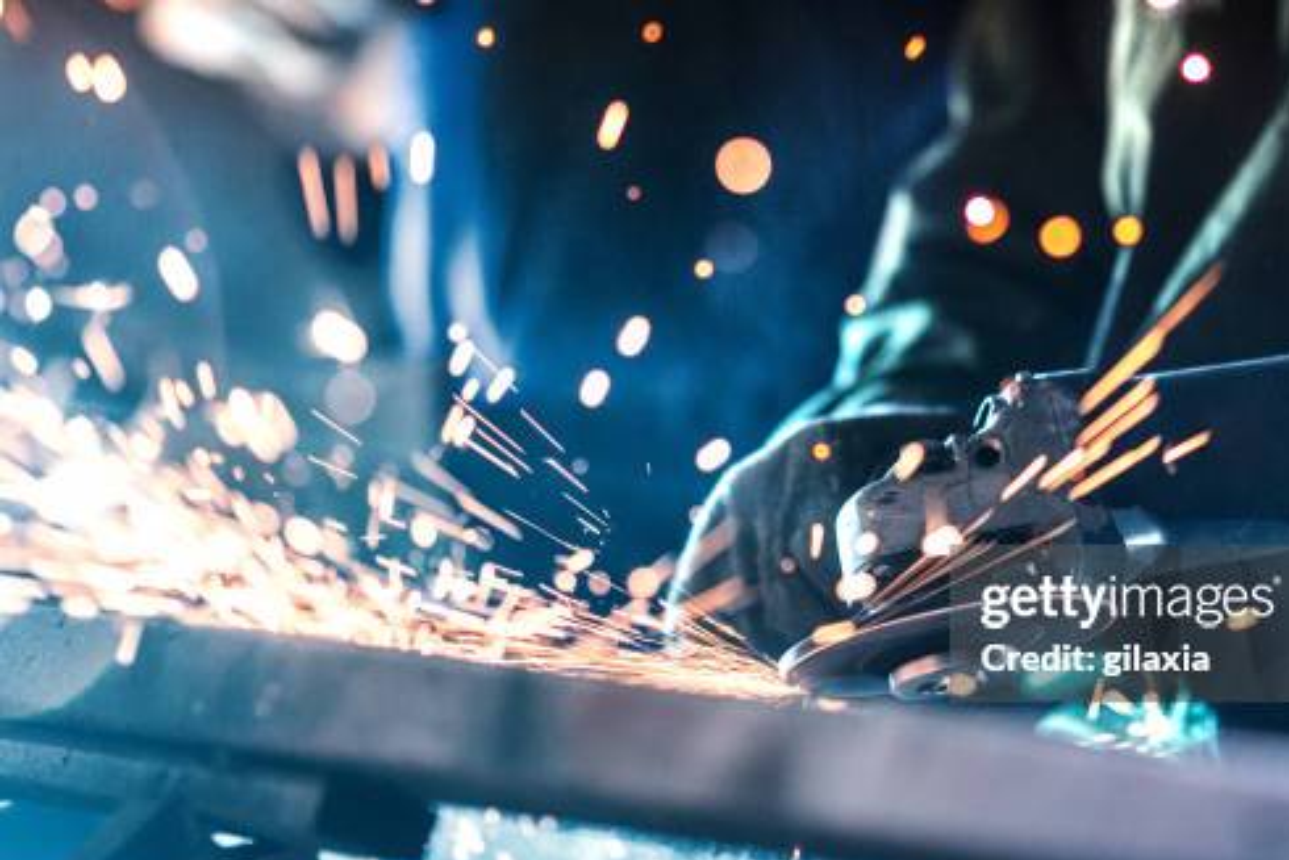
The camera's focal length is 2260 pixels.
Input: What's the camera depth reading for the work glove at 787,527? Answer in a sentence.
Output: The work glove at 787,527 sits 0.92 m from the camera.
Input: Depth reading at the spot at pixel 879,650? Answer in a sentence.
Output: Looking through the camera, the spot at pixel 879,650 is about 0.80 m away.
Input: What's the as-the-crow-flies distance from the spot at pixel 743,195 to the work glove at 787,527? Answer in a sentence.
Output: The direct distance between the spot at pixel 743,195 and the work glove at 787,527 works out to 0.37 m.
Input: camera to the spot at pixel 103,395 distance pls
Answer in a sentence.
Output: The spot at pixel 103,395 is at a depth of 1.24 m.
